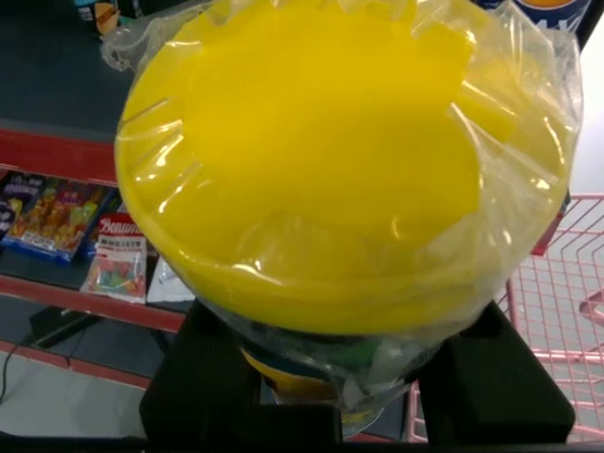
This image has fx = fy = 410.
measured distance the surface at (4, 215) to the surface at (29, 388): 23 inches
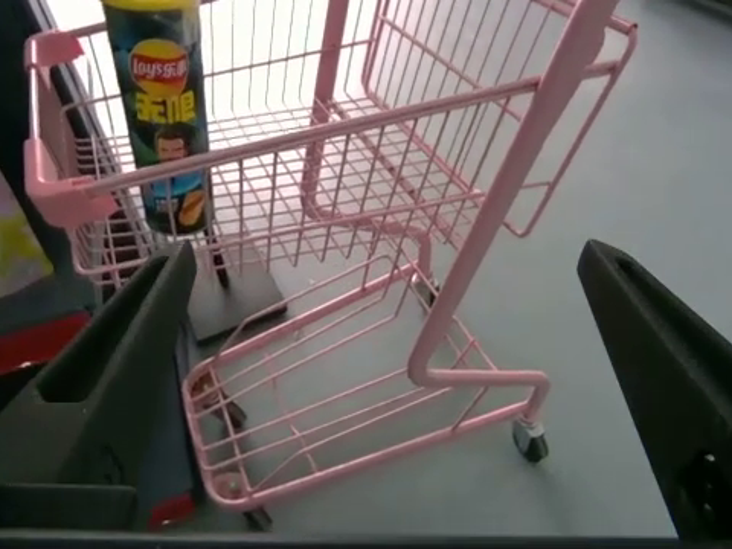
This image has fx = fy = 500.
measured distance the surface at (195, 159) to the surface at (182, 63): 3 inches
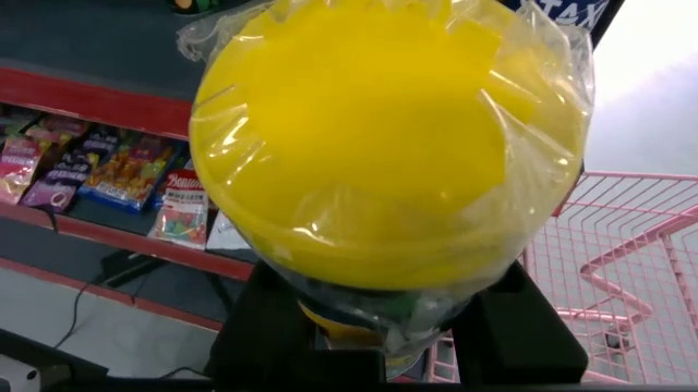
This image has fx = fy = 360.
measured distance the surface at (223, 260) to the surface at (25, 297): 36 inches
